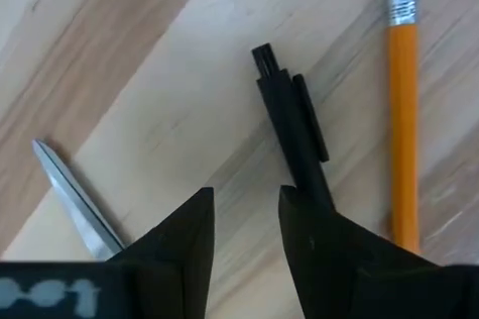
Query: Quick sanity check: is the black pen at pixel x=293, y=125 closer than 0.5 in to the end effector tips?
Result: no
